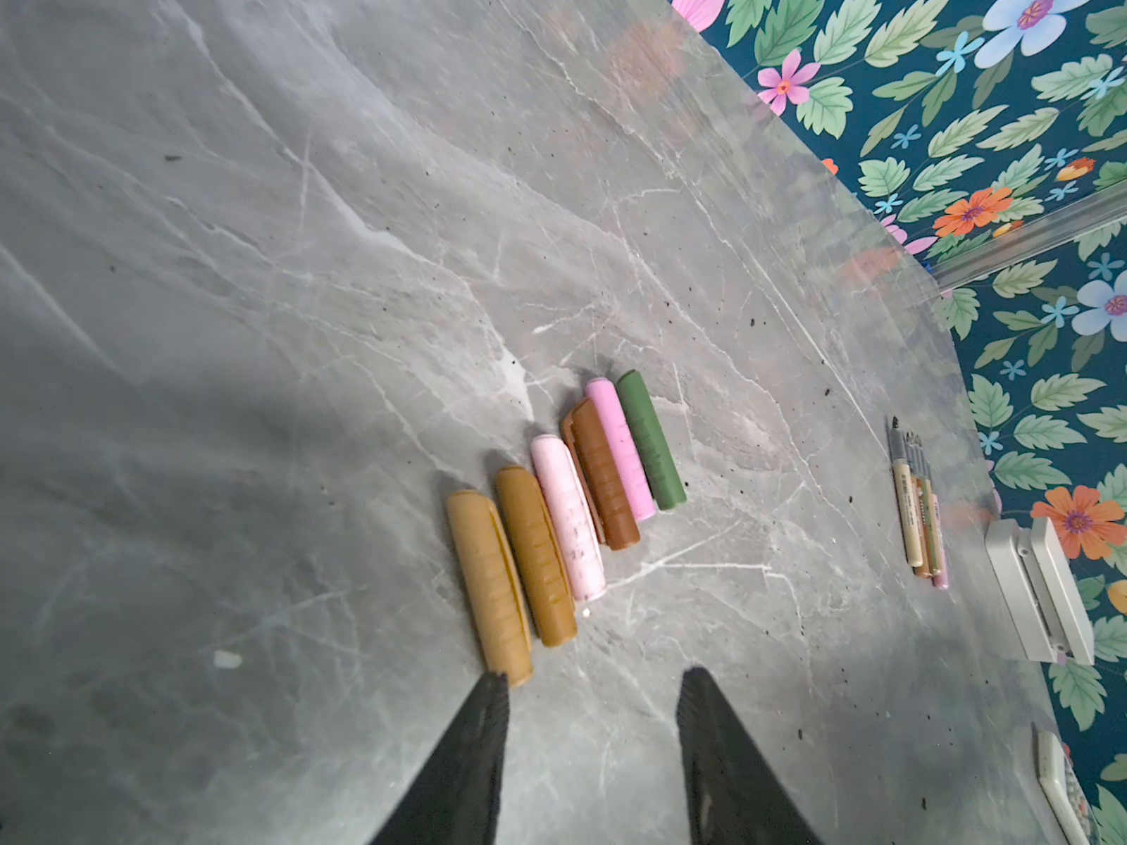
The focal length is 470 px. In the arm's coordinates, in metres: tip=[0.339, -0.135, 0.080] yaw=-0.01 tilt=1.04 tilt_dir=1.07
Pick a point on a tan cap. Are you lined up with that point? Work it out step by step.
Tan cap: pixel (490, 585)
Where the gripper would land, going straight down: (451, 683)
Gap right in the picture ≈ 0.004 m
Gap up in the picture ≈ 0.026 m
Picture right, in the arm's axes = (cos(yaw), sin(yaw)) = (cos(-0.01), sin(-0.01)) = (1.000, -0.010)
Picture up, in the arm's axes = (-sin(yaw), cos(yaw)) = (0.010, 1.000)
Move = gap right * picture right + gap up * picture up = 0.004 * (1.000, -0.010) + 0.026 * (0.010, 1.000) = (0.004, 0.026) m
Target = tip + move = (0.339, -0.135) + (0.004, 0.026) = (0.343, -0.109) m
Distance to move = sqrt(0.004^2 + 0.026^2) = 0.026 m
Lined up (within 0.02 m)? 0.026 >= 0.02, so no
